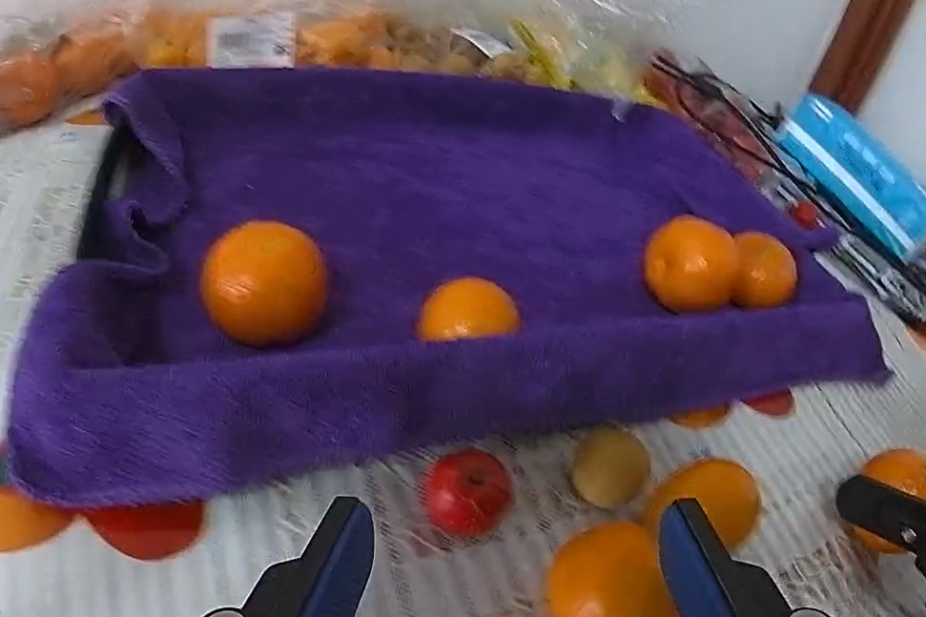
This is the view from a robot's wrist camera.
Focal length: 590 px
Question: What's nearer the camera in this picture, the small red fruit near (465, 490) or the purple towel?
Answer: small red fruit

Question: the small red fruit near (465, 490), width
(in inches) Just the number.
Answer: 0.9

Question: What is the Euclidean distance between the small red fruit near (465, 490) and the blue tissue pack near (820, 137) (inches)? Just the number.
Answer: 17.3

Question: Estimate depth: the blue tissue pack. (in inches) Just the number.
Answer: 16.6

